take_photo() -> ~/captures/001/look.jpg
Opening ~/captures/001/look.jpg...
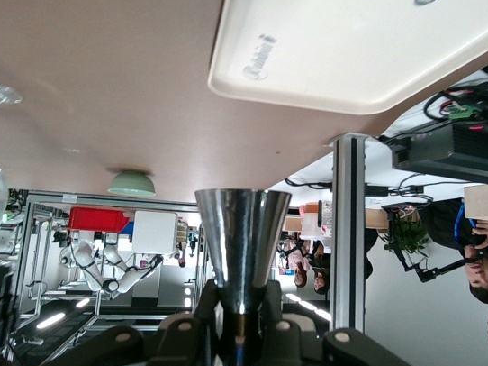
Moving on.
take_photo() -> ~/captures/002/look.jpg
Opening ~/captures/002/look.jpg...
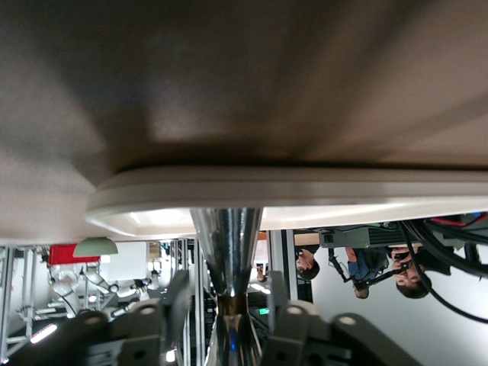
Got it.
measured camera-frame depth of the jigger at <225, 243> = 12.0 cm
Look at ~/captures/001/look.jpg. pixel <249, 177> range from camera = 99.9 cm
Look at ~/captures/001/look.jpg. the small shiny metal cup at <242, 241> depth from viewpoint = 14.2 cm
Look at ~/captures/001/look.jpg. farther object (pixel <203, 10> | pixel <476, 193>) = Pixel <476, 193>
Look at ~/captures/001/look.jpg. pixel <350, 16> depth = 27.1 cm
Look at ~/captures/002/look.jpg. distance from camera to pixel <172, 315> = 12.5 cm
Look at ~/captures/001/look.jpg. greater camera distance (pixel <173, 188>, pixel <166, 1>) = Pixel <173, 188>
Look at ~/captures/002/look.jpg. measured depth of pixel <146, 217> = 25.7 cm
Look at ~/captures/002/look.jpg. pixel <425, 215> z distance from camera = 22.1 cm
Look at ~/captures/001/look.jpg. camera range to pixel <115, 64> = 38.3 cm
